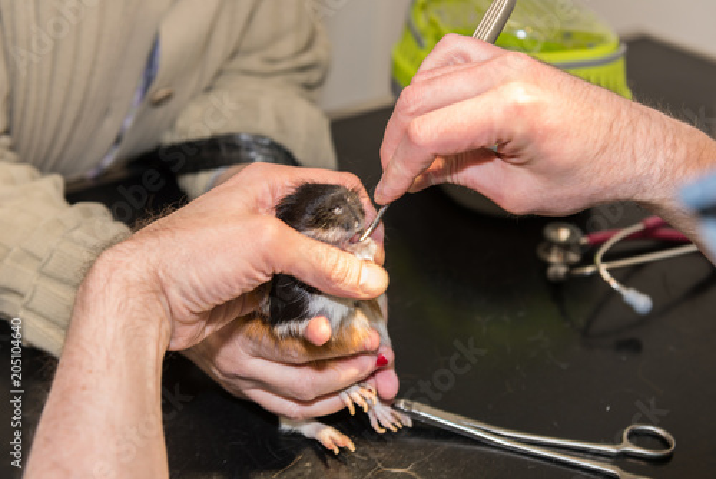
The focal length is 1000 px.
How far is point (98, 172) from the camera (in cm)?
79.2
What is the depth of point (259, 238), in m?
0.488
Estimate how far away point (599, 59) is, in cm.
72.4
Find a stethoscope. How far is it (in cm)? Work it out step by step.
Pixel: (579, 243)
Opposite edges: (537, 254), (698, 250)
Apparent size = √((698 − 537)² + (254 − 250)²) = 161 px
True size ≈ 11.0 cm
Distance = focal length × true size / apparent size = 1000 × 11.0 / 161 = 68.3 cm
